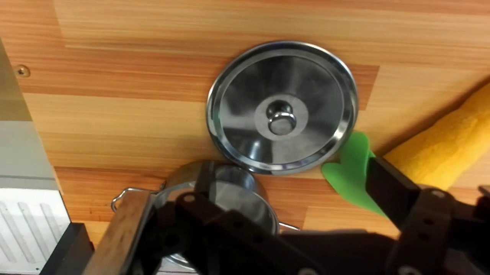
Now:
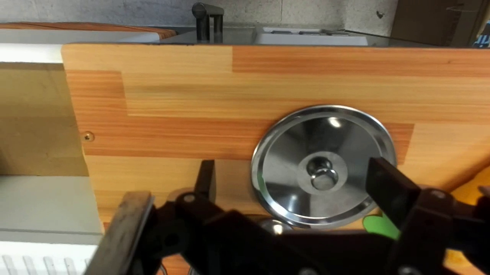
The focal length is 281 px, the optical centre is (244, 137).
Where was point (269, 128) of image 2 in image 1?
[224, 67]
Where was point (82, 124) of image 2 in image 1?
[14, 56]
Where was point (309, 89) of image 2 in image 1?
[267, 22]
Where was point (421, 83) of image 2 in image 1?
[390, 18]
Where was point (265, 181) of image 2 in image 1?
[222, 125]
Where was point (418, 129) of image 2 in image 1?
[383, 72]
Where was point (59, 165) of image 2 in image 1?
[12, 108]
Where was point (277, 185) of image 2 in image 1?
[235, 129]
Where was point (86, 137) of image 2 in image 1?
[20, 72]
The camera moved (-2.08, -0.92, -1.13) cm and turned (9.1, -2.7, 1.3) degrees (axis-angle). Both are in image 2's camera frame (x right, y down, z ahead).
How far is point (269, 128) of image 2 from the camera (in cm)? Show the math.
In image 1: (224, 67)
Lens distortion: small
Corrected for the turn = (224, 67) rotated by (-9.1, 2.7, -1.3) degrees = (237, 113)
Disparity in x = 237 - 269 = -32 px
Pixels from centre = 237 - 244 = -7 px
Depth = (focal length · move right - pixels from centre · move ahead) / disparity = (281 · (-2.08) - (-7) · (-1.13)) / (-32) = (-584.48 - 7.91) / (-32) = -592.39 / (-32) = 18.5 cm
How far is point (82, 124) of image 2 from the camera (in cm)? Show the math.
In image 1: (14, 56)
Lens distortion: small
Corrected for the turn = (14, 56) rotated by (-9.1, 2.7, -1.3) degrees = (41, 109)
Disparity in x = 41 - 82 = -41 px
Pixels from centre = 41 - 244 = -203 px
Depth = (focal length · move right - pixels from centre · move ahead) / disparity = (281 · (-2.08) - (-203) · (-1.13)) / (-41) = (-584.48 - 229.39) / (-41) = -813.87 / (-41) = 19.9 cm
